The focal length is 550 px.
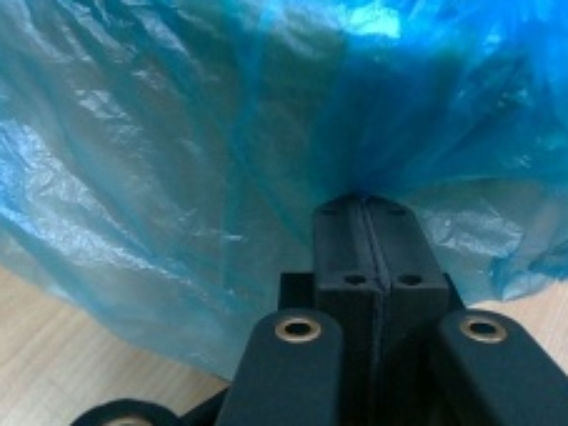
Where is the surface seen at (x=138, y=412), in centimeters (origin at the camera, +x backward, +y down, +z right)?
(-6.1, 2.2, -1.6)

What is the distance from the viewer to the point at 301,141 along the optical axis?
102 mm

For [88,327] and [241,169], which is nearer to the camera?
[241,169]

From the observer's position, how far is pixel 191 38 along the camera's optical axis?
0.094m

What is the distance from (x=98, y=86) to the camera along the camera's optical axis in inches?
4.19

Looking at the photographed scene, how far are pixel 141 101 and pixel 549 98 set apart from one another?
74mm

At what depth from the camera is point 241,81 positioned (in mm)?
96

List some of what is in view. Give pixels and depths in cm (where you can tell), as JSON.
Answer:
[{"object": "blue bag", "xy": [153, 151], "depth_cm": 11.4}, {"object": "film", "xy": [359, 134]}]

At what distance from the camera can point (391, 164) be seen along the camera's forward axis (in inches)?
4.15

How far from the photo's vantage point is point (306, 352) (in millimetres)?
68

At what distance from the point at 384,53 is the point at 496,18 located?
0.76 inches

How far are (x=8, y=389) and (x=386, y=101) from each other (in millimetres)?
219

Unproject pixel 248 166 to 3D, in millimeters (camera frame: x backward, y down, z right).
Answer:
(-110, -9, -7)

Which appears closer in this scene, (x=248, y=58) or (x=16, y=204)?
(x=248, y=58)

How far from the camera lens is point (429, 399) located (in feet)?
0.258

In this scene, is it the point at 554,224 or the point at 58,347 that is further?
the point at 58,347

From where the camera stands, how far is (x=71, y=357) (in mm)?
248

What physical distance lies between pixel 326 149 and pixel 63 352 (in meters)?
0.196
